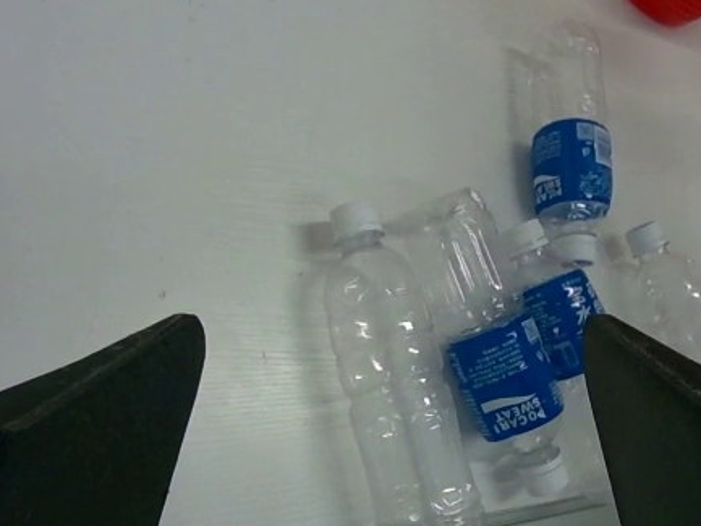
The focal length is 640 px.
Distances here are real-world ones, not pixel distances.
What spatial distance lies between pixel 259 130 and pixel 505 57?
0.825 ft

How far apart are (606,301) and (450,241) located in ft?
0.548

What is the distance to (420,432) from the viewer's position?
0.374m

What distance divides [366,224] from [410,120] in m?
0.130

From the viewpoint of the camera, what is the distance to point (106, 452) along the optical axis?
109 millimetres

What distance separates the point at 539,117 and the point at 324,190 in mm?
231

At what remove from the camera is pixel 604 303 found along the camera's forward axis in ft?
1.714

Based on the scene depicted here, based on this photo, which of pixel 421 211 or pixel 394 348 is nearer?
pixel 394 348

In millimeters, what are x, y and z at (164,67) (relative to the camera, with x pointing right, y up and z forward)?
(-114, 121, 401)

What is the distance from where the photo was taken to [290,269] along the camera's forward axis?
15.85 inches

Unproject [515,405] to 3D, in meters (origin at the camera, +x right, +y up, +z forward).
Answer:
(0.104, -0.089, 0.388)

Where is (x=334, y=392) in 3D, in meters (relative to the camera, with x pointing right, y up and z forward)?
(-0.009, -0.080, 0.395)

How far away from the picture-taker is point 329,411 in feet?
1.280

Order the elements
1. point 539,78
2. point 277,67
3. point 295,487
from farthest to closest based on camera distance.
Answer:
point 539,78 > point 277,67 > point 295,487

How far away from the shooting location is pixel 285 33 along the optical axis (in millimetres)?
447

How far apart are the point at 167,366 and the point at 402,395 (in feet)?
0.871

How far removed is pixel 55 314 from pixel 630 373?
0.304 m

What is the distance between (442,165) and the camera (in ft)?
1.575

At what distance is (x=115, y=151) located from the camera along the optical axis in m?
0.375

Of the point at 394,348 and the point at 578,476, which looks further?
the point at 578,476

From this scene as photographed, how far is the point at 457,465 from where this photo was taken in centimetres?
36.6

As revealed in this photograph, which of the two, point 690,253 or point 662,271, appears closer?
point 662,271

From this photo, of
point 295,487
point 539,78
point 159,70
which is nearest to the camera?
point 295,487
